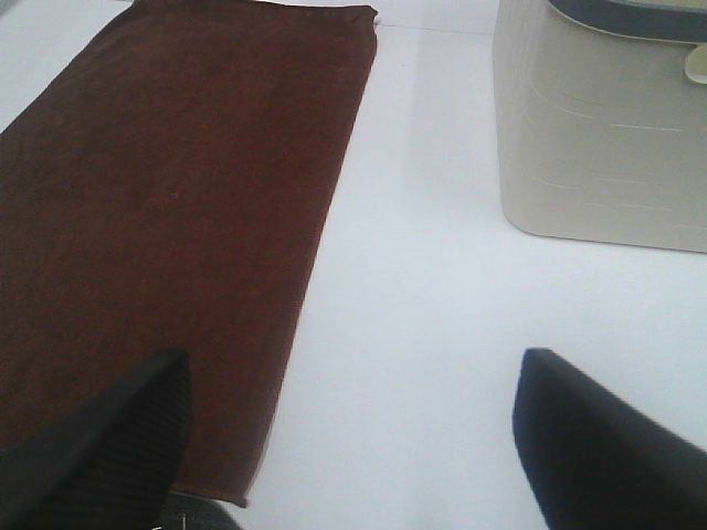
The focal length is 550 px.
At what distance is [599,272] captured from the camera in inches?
17.46

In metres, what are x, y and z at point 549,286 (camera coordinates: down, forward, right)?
(0.032, 0.432, 0.153)

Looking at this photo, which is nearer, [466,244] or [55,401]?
[55,401]

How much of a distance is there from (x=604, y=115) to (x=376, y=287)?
7.80 inches

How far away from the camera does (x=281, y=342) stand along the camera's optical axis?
394 mm

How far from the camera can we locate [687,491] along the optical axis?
0.07 m

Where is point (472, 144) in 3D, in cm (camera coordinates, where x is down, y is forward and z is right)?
(-9.9, 53.8, 11.5)

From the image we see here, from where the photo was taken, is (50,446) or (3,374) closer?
(50,446)

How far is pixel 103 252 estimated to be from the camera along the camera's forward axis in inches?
17.40

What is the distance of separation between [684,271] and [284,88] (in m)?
0.41

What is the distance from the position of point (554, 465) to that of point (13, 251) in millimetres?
458

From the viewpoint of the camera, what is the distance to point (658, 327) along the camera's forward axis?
0.41 meters

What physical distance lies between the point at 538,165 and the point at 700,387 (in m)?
0.19

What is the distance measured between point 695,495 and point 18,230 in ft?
1.64

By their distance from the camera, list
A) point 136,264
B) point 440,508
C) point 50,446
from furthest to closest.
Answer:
point 136,264, point 440,508, point 50,446

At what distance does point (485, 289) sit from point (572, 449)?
1.117ft

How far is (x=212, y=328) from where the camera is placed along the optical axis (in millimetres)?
400

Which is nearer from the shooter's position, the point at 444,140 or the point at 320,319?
the point at 320,319

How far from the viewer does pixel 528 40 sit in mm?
388

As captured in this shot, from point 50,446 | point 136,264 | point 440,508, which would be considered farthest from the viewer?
point 136,264

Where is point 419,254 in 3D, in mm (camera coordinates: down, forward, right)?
(7, 450, 53)

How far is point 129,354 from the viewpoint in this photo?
15.18 inches

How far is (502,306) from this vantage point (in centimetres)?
41.9
